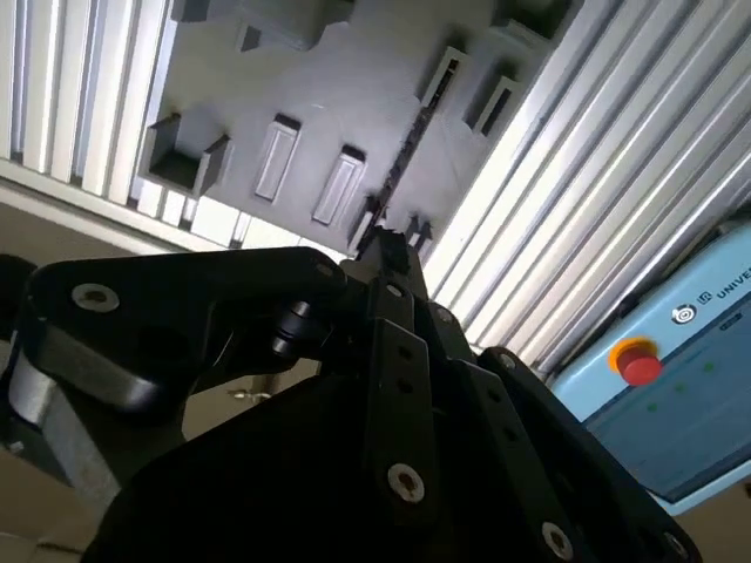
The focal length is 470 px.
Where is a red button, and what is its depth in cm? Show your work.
Pixel: (640, 366)
Endpoints: (623, 350), (652, 380)
Size in the image = √((652 - 623)² + (380 - 350)²) = 42 px
True size ≈ 3.0 cm
Distance from the camera = focal length · true size / size in the image = 470 · 3.0 / 42 = 33.6 cm
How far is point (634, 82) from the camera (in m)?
0.29
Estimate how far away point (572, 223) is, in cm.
34.2
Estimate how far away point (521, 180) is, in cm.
32.6
